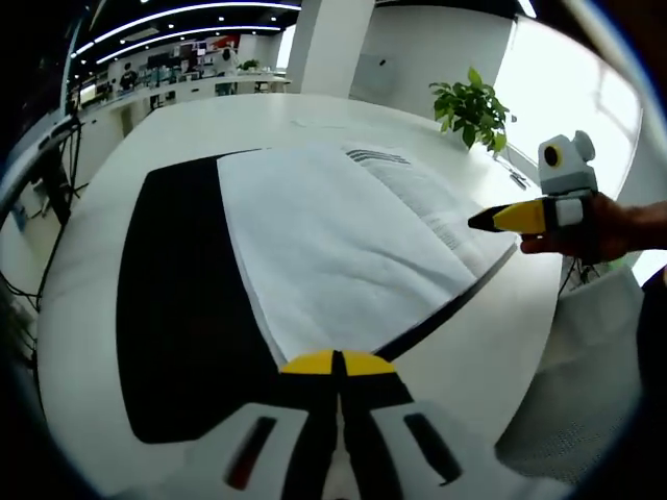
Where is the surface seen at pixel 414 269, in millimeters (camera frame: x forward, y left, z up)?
(179, -67, -16)

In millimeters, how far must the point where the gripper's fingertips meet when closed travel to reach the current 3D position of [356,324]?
26

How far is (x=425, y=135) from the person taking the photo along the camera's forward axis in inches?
26.79

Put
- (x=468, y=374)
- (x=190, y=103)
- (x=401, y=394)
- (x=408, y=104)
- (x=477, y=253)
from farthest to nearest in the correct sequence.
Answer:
1. (x=408, y=104)
2. (x=190, y=103)
3. (x=477, y=253)
4. (x=468, y=374)
5. (x=401, y=394)

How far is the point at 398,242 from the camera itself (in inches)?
7.81

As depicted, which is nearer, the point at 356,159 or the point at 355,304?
the point at 355,304

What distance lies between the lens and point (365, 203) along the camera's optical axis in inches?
9.15

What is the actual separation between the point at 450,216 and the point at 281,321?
9.48 inches

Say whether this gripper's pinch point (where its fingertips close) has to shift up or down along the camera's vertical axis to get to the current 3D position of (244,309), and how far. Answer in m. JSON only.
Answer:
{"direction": "up", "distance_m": 0.020}

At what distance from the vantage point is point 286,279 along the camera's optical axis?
0.495 ft

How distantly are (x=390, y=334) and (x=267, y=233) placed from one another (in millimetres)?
124

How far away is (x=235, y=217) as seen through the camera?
0.607 feet

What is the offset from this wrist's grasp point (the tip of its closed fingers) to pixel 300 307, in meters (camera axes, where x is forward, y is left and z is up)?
(0.023, 0.026, 0.021)

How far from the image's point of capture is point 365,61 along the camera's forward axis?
2476 mm

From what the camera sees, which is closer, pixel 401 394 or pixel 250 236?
pixel 401 394

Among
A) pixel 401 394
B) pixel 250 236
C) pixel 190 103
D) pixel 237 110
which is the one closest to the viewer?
pixel 401 394

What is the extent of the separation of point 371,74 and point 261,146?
3.393m

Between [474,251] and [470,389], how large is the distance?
15.4 centimetres

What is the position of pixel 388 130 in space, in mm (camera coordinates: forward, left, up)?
(561, -152, 348)

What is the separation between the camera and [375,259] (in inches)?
7.02

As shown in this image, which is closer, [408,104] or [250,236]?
[250,236]

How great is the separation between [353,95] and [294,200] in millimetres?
3710

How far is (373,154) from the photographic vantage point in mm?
344

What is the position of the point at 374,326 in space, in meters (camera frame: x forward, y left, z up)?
(0.138, -0.026, -0.051)

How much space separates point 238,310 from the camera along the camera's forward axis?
128mm

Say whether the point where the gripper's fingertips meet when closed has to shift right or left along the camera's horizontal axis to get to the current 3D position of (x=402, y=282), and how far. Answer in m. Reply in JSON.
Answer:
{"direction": "right", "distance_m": 0.049}

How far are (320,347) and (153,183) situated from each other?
0.277 meters
